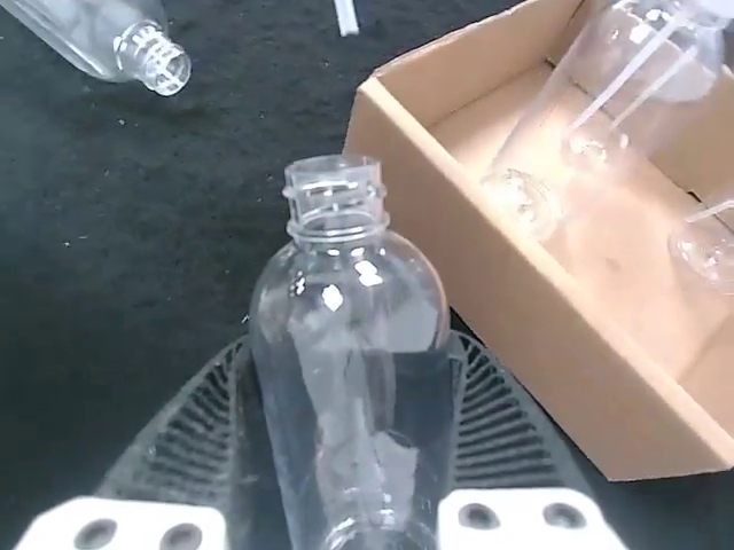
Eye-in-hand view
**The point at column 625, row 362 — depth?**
about 14.6 cm

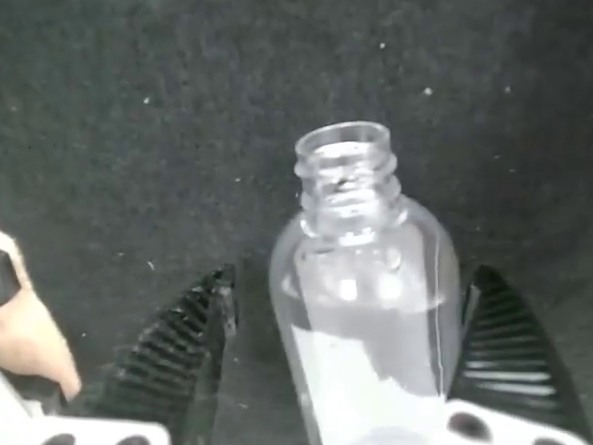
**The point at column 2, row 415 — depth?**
about 14.6 cm

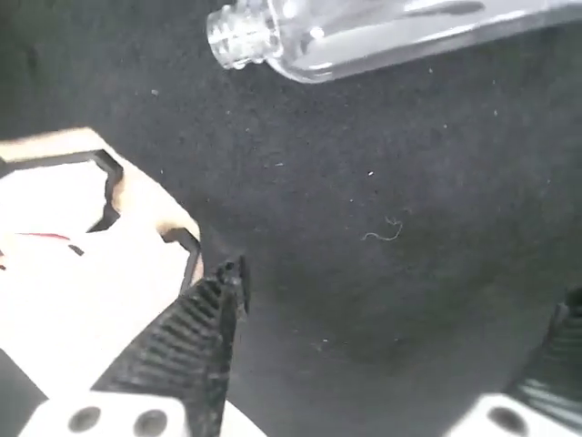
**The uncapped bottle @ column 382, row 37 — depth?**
about 14.8 cm

